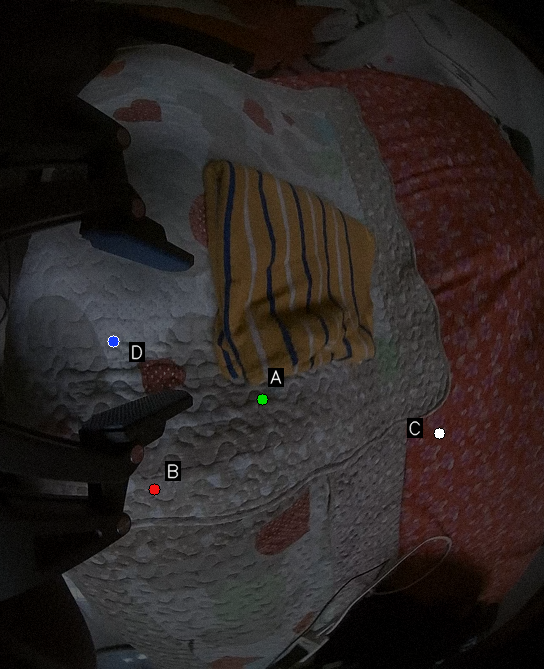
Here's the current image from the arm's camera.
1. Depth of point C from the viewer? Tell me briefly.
It's 0.382 metres away.
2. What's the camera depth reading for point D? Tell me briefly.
About 0.181 metres.
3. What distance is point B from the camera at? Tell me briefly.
It's 0.153 metres away.
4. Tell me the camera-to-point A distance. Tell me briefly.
Roughly 0.236 metres from the viewpoint.
